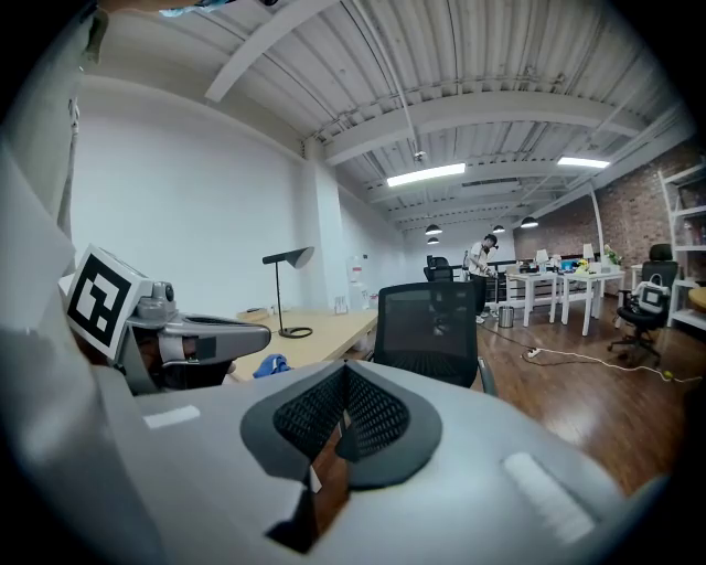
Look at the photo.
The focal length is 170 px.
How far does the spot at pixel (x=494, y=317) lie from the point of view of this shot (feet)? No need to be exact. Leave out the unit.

8

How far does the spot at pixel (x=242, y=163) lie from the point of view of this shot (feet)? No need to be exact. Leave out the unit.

4

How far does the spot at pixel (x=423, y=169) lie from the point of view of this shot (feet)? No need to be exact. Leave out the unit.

7

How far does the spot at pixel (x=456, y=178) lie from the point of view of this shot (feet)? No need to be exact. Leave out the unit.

9

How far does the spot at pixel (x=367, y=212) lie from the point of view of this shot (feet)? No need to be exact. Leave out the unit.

13

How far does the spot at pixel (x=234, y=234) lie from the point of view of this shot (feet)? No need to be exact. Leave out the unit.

4

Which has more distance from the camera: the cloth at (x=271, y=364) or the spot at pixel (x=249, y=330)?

cloth at (x=271, y=364)

